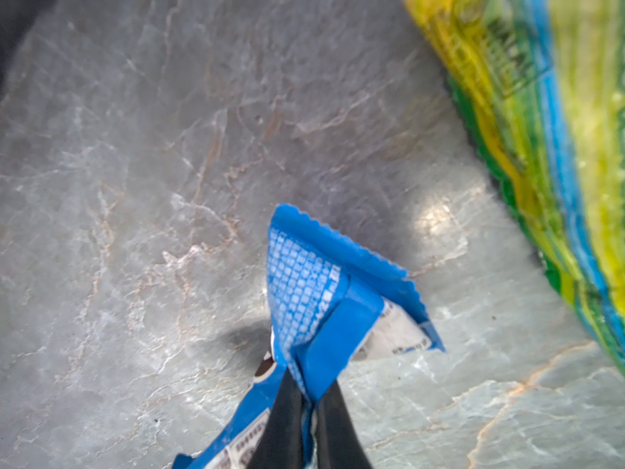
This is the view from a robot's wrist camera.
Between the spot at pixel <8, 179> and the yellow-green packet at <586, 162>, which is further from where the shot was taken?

spot at pixel <8, 179>

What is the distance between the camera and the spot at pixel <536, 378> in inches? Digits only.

4.2

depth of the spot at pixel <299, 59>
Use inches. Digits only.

2.9

